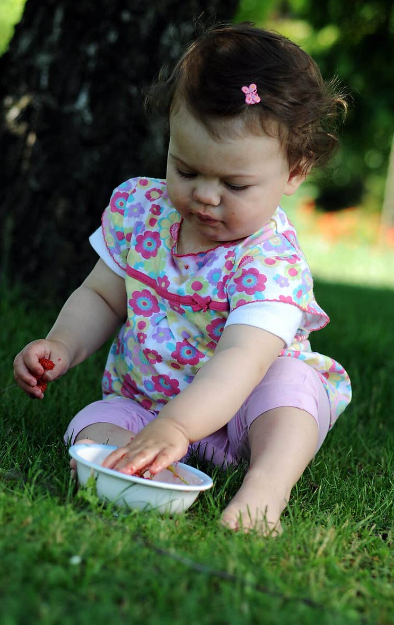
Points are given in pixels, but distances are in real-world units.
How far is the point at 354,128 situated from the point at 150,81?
11454mm

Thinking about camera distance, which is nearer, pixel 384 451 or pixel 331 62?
pixel 384 451

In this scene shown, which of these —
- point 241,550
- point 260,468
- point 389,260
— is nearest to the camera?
point 241,550

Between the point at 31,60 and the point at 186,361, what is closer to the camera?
the point at 186,361

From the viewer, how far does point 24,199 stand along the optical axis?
342 centimetres

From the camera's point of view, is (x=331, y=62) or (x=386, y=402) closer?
(x=386, y=402)

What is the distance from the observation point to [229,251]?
2.07 meters

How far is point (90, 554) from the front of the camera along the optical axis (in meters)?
1.40

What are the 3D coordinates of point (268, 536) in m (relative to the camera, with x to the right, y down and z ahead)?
(0.14, 0.44, 1.61)

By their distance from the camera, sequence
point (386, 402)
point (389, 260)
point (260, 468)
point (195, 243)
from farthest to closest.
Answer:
point (389, 260)
point (386, 402)
point (195, 243)
point (260, 468)

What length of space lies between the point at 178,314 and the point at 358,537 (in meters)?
0.73

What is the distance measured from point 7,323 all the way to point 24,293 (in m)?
0.33

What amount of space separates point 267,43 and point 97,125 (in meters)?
1.59

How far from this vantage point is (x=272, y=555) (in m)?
1.52

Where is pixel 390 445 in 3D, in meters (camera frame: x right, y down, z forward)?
(0.59, 0.41, 2.50)

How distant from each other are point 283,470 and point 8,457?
0.63m

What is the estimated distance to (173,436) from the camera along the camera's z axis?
64.8 inches

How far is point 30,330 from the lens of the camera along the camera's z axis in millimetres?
3105

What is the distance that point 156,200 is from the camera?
2.30m

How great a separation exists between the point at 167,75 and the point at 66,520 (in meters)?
1.38

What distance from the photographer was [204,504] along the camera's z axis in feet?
6.00

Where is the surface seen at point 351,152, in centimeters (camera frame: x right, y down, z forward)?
(329, -341, 1735)

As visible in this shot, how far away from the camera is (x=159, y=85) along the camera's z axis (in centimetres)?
213
